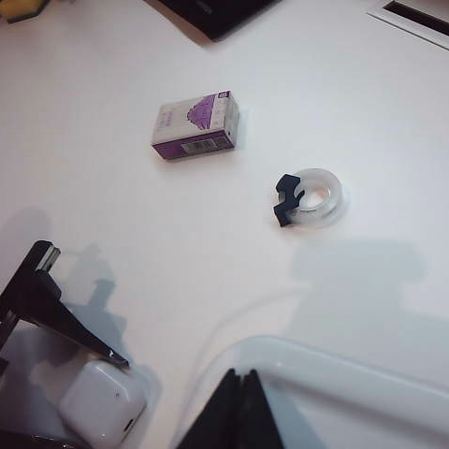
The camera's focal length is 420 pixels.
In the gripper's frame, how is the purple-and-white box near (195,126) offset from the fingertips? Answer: It's 7.8 centimeters left, 4.7 centimeters down and 31.5 centimeters forward.
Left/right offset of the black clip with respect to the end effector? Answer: 0.7 centimeters right, more or less.
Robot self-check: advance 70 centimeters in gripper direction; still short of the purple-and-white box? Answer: no
